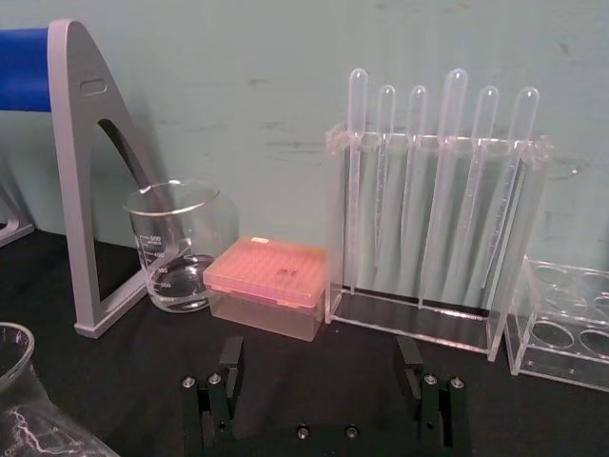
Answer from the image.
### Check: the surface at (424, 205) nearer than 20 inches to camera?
Yes.

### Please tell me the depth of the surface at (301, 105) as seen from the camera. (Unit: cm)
About 35.4 centimeters.

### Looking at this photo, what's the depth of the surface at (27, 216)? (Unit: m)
About 0.571 meters.

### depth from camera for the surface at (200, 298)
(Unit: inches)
About 15.3 inches.

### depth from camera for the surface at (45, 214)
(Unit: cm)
About 55.8 centimeters.

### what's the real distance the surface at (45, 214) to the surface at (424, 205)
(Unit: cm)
About 54.2 centimeters.

